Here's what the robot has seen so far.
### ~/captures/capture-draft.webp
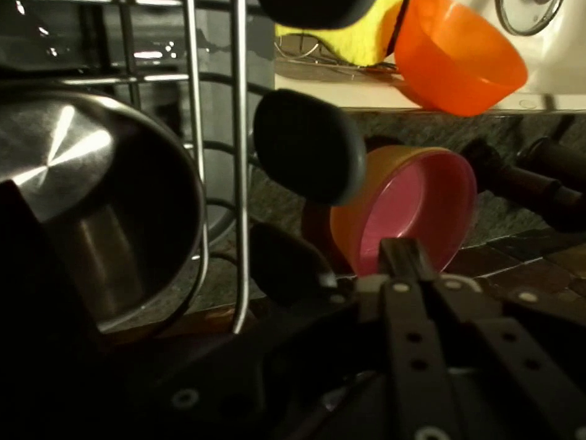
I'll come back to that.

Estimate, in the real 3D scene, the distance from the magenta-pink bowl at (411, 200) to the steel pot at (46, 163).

280mm

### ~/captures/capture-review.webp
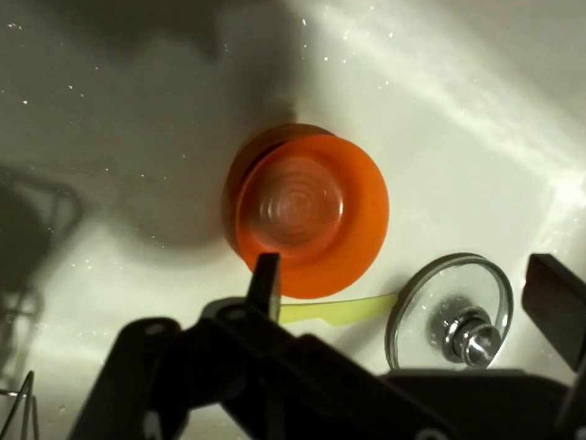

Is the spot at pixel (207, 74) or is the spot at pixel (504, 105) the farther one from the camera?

The spot at pixel (504, 105)

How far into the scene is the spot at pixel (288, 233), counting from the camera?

354mm

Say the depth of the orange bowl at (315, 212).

359mm

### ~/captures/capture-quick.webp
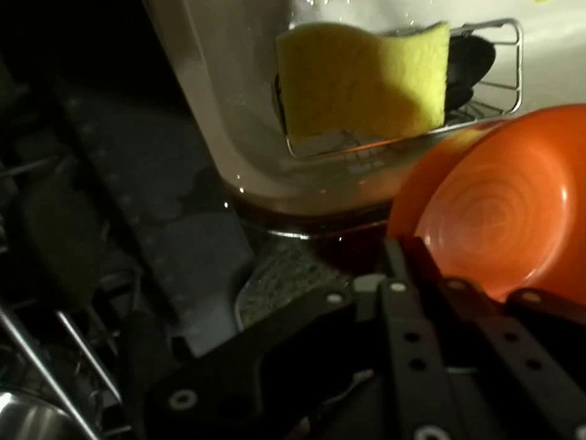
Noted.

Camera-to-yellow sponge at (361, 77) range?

299mm

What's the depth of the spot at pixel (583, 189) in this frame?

198mm

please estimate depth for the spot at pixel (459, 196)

202mm

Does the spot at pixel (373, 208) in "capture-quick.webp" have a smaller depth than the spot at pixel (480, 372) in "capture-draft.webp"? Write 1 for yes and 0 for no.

0

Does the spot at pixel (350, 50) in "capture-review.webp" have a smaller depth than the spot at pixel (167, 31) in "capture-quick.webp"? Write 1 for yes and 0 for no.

0

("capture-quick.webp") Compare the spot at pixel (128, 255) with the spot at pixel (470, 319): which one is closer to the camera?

The spot at pixel (470, 319)

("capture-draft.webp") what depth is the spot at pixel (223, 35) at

232mm

